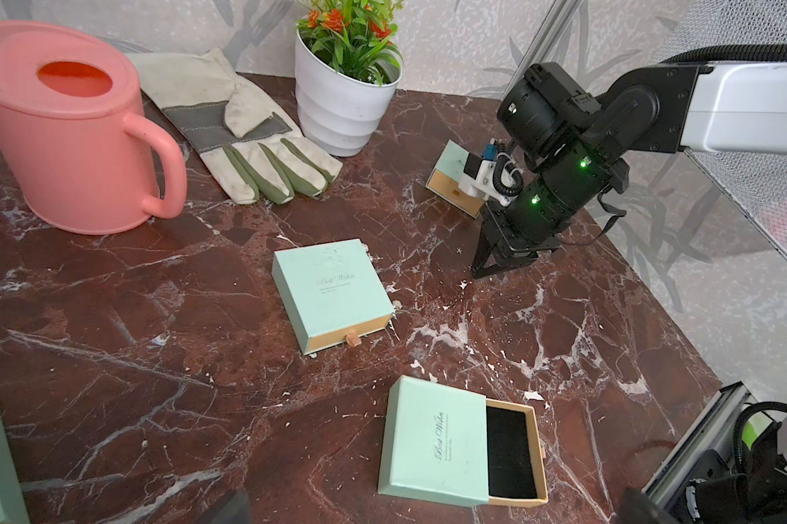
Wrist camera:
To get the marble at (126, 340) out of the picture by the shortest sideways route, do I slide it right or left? left
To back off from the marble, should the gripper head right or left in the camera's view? right
